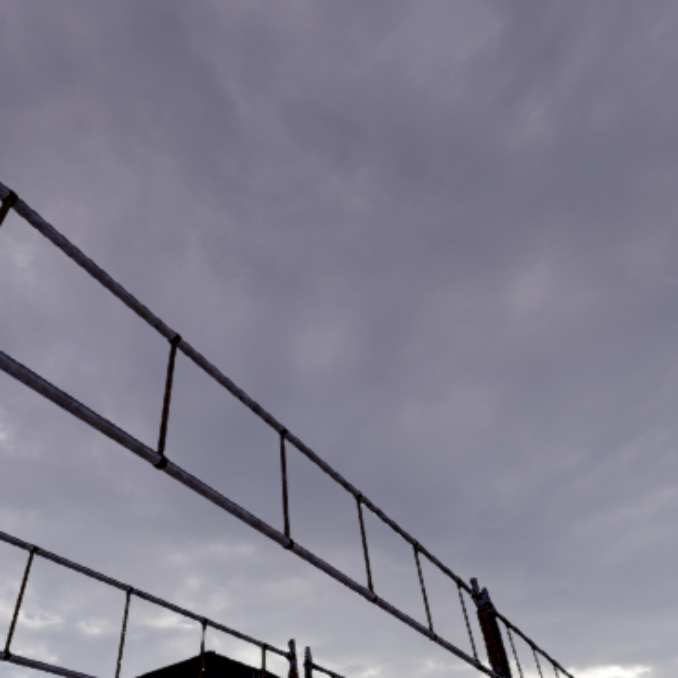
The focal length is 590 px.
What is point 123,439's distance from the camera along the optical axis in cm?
152

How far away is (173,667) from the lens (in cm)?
1425

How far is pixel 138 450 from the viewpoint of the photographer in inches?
61.3

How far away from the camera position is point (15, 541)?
2707 millimetres
